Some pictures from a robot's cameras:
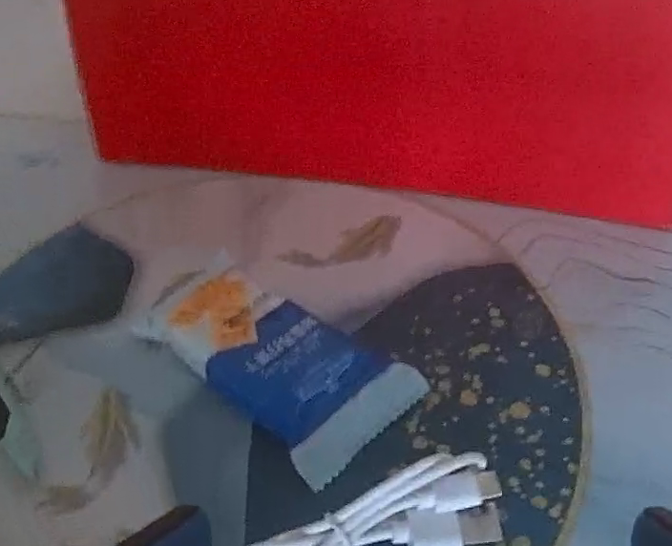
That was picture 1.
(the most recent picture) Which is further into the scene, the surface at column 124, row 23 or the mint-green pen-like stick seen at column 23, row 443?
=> The surface at column 124, row 23
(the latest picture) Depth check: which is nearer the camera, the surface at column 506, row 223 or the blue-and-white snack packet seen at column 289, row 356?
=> The blue-and-white snack packet seen at column 289, row 356
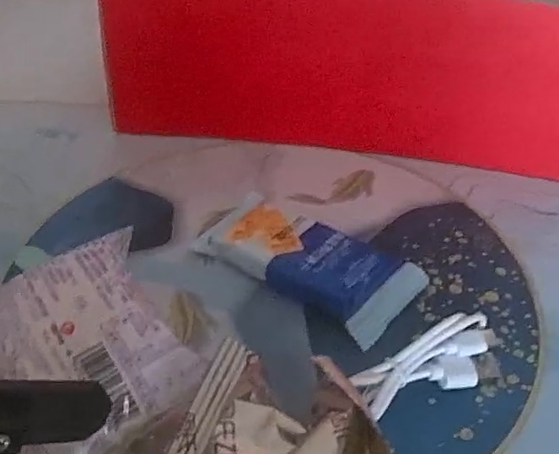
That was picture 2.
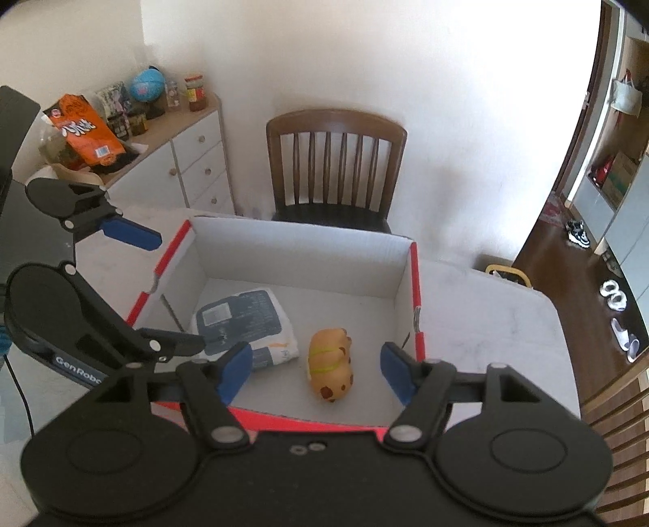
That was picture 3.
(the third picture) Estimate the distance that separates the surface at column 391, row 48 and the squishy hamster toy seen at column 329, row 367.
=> ~914 mm
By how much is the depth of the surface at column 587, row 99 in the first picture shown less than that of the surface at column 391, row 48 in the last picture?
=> 449 mm
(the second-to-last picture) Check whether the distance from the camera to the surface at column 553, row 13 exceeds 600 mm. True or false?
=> False
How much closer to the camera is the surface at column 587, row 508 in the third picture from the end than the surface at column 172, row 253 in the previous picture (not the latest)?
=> 103 mm
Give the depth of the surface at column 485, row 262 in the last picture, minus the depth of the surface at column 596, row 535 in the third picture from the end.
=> 1026 mm
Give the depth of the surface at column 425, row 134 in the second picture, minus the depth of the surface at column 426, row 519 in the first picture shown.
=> 172 mm
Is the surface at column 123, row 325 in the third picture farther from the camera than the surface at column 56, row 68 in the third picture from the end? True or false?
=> False
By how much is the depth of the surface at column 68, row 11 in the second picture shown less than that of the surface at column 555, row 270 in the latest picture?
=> 928 mm
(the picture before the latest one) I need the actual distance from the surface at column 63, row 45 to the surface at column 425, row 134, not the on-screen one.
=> ~349 mm
